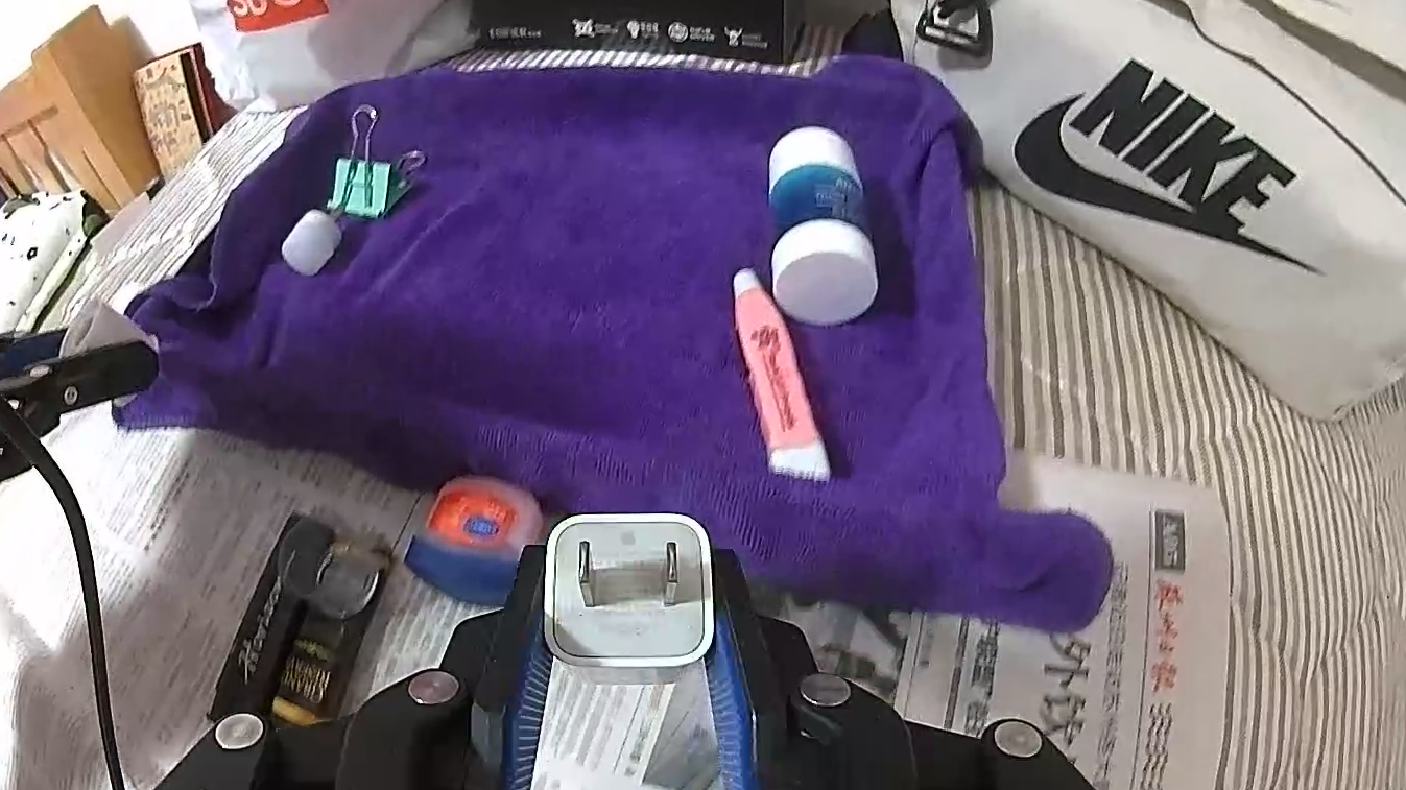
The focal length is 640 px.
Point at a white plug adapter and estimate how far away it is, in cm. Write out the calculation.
Location: (628, 602)
Edge pixels: (544, 597), (714, 597)
Apparent span = 714 - 544 = 170 px
True span ~ 2.7 cm
Distance from the camera = focal length * true span / apparent span = 640 * 2.7 / 170 = 10.2 cm
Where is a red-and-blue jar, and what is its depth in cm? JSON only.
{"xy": [477, 529], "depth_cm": 17.4}
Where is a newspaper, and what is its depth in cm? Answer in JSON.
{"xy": [1088, 696], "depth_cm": 13.4}
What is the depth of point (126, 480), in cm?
22.5
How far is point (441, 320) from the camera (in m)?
0.242
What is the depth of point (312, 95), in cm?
38.8
